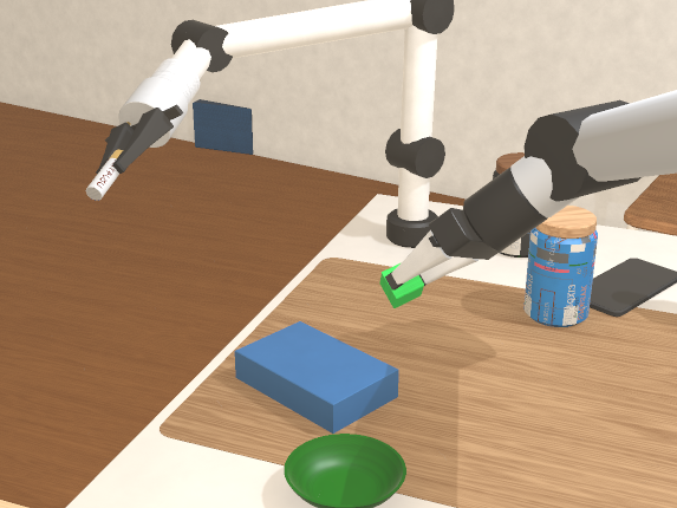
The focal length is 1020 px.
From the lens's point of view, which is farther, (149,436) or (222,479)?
(149,436)

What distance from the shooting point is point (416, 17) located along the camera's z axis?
126.3 cm

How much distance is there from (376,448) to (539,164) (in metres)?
0.315

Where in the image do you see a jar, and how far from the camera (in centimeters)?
(561, 268), 114.4 centimeters

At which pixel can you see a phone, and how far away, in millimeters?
(630, 286), 1261 millimeters

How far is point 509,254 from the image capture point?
1355 millimetres

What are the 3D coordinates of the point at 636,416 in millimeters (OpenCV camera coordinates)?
(295, 161, 1012)

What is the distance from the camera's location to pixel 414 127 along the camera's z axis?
1.330 m

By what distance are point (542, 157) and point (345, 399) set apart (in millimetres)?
302

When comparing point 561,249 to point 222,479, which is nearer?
point 222,479

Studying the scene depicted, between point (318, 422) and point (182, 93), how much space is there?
415 millimetres

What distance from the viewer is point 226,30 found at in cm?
124.6

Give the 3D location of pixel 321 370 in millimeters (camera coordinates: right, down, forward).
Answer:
(-17, 117, 1025)

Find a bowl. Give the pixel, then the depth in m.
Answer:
[345,473], 0.919 m

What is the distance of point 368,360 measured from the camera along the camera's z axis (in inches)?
41.04

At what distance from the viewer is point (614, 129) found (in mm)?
858

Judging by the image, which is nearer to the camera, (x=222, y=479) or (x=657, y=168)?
(x=657, y=168)

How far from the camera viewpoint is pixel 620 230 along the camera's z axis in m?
1.444

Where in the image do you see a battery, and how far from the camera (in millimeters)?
[103,178], 1061 millimeters

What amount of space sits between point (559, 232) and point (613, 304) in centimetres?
14.6

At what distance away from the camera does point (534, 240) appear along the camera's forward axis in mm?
1156
